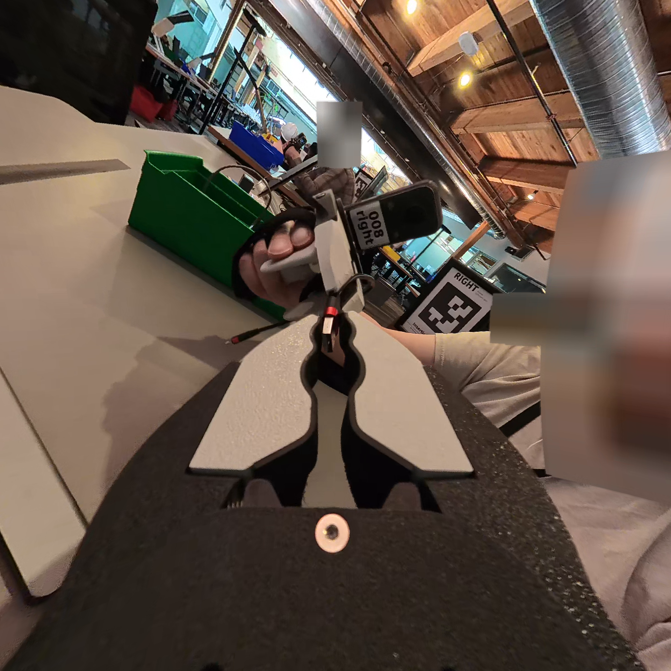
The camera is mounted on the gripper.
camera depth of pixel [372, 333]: 4.4 in
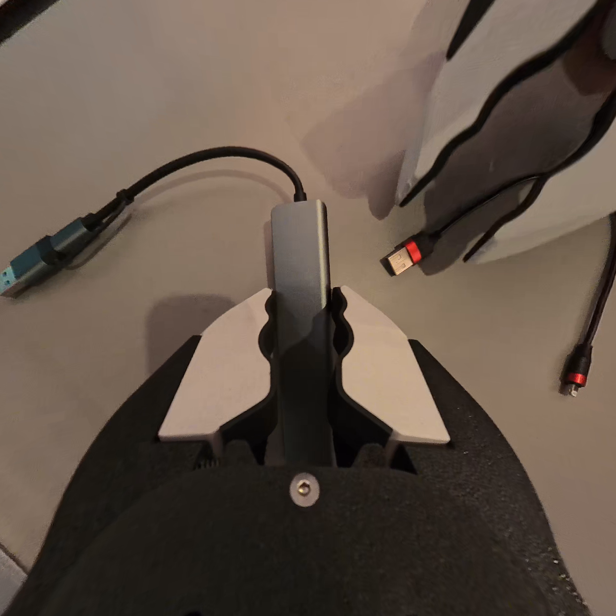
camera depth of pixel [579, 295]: 6.5 in
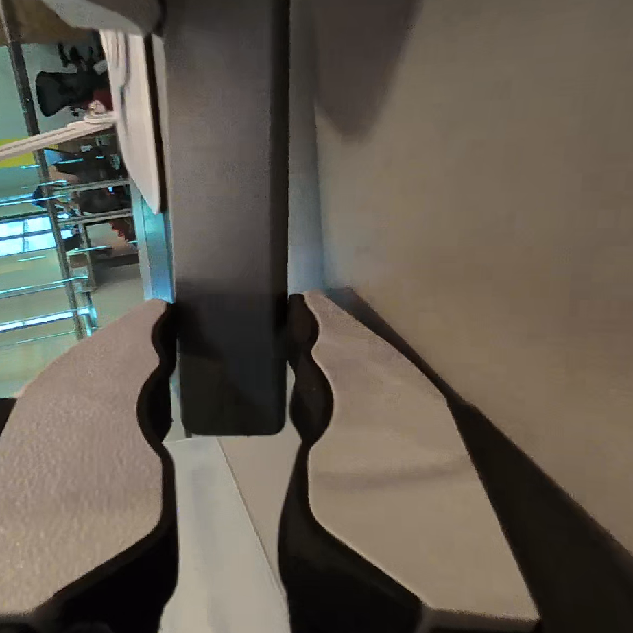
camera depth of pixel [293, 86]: 5.5 in
